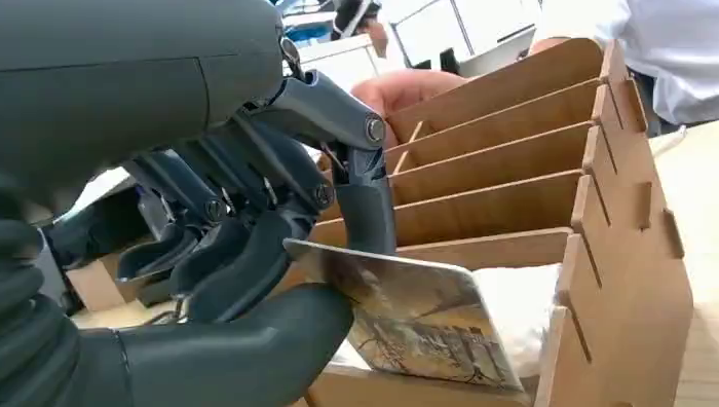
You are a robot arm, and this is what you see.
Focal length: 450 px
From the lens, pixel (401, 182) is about 8.9 inches away.
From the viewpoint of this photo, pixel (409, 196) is 8.9 inches away.
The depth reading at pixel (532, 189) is 6.6 inches.
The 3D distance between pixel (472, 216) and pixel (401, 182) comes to 2.0 inches.
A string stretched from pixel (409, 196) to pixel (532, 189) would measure 2.7 inches.
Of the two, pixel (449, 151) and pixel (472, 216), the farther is pixel (449, 151).
